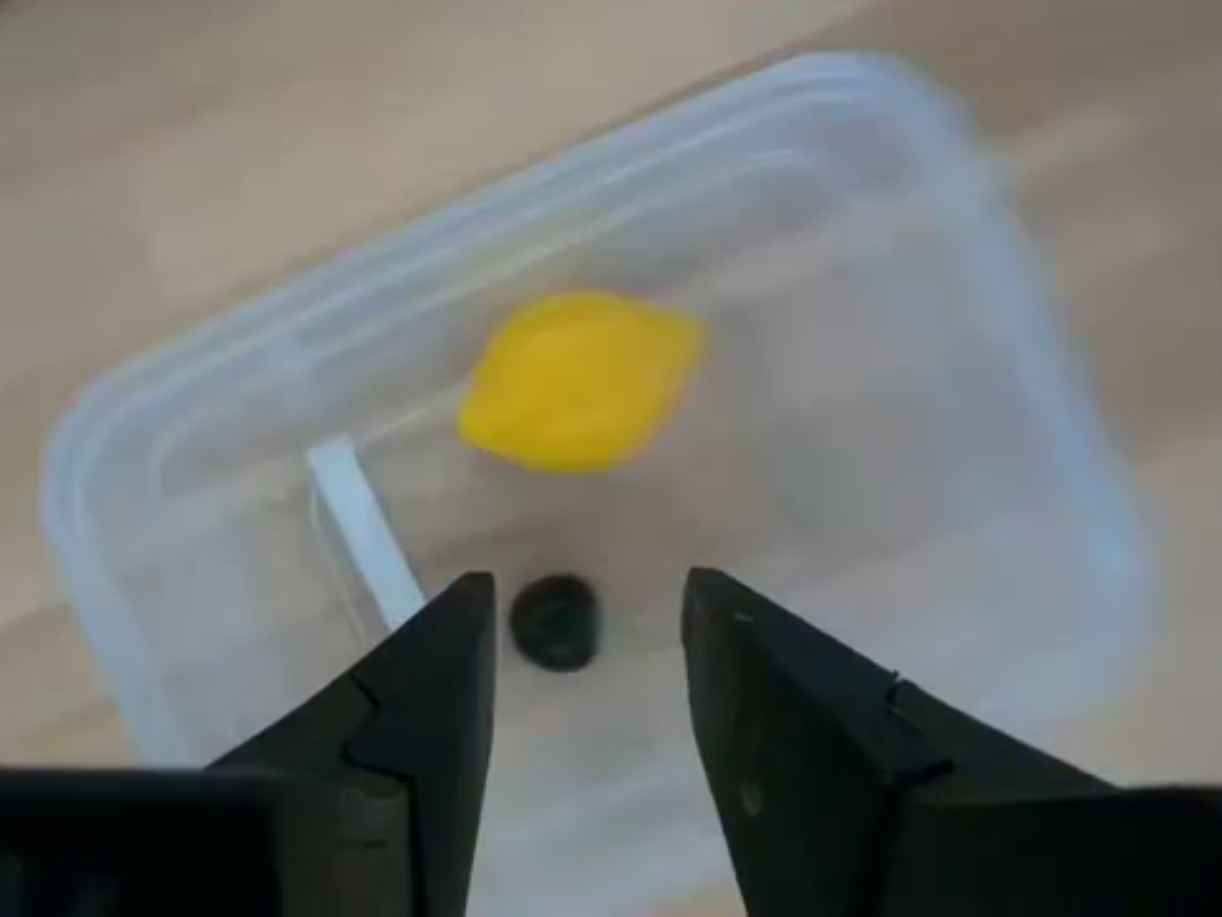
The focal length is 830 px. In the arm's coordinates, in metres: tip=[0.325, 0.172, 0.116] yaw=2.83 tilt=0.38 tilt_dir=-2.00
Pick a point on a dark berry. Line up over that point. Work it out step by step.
Dark berry: at (556, 622)
Where the gripper would land: (513, 546)
Offset right in the picture ≈ 0.011 m
Offset up in the picture ≈ -0.020 m
Picture right, in the arm's axes = (cos(yaw), sin(yaw)) = (cos(2.83), sin(2.83)) = (-0.952, 0.307)
Picture up, in the arm's axes = (-sin(yaw), cos(yaw)) = (-0.307, -0.952)
Move = offset right × picture right + offset up × picture up = 0.011 × (-0.952, 0.307) + (-0.020) × (-0.307, -0.952) = (-0.004, 0.022) m
New position = tip + move = (0.325, 0.172) + (-0.004, 0.022) = (0.321, 0.194) m
Distance to move = √((-0.004)² + 0.022²) = 0.022 m
Lined up before the move (within 0.02 m)? 0.022 ≥ 0.02, so no
